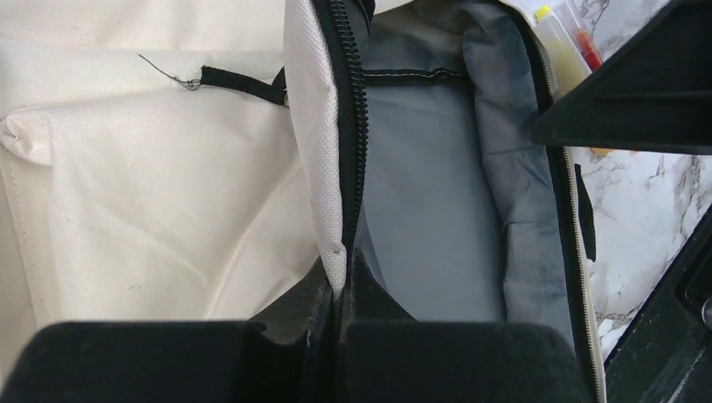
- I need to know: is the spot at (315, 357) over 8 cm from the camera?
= no
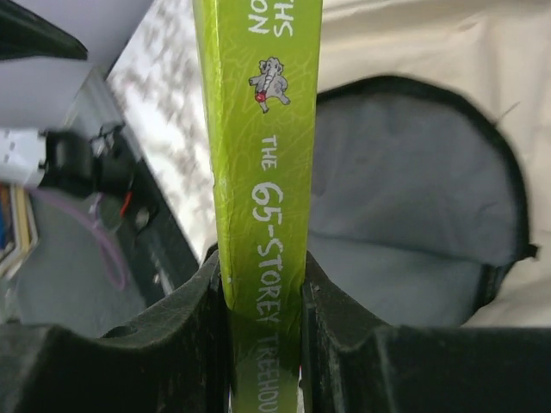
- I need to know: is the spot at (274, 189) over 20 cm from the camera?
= no
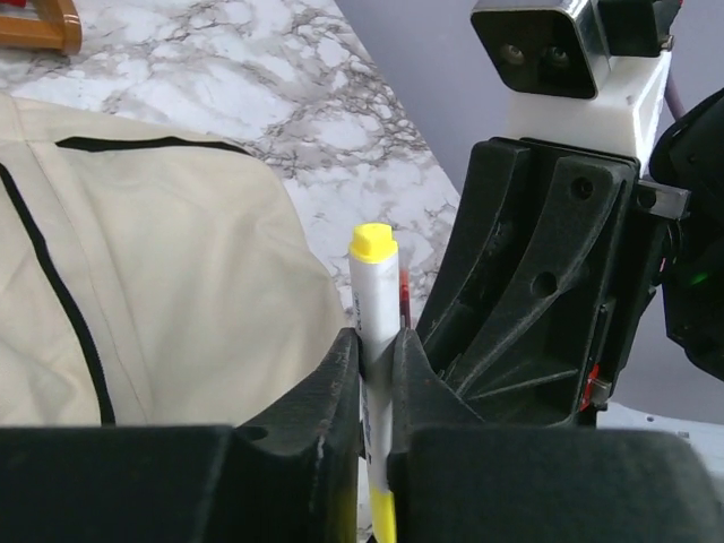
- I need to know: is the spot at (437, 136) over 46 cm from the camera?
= yes
